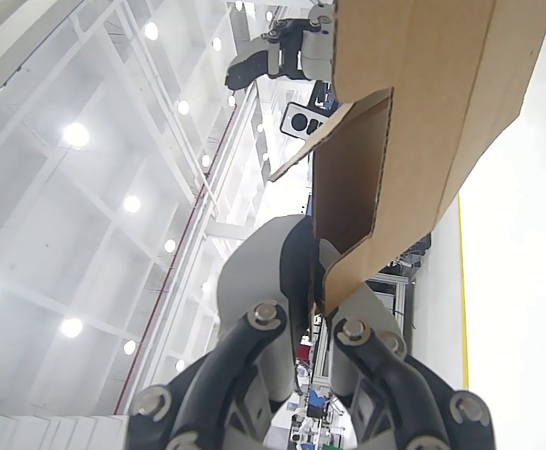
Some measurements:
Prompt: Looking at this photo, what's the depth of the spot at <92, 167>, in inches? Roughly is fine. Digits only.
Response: 181

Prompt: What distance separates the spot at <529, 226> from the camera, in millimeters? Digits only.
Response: 384

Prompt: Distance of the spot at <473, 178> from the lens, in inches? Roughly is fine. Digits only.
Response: 23

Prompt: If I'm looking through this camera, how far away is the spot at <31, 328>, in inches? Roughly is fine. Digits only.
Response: 161

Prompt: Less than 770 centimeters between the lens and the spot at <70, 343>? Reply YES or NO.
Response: YES

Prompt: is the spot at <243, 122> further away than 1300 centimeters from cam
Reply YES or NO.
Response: NO

